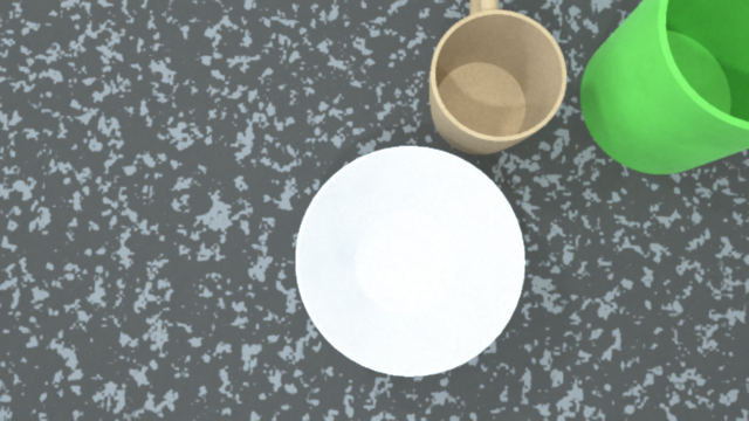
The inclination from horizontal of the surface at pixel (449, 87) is 0 degrees.
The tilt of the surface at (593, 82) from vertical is 0 degrees.
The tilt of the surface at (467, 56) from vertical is 8 degrees.
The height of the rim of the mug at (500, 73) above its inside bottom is 0.057 meters.
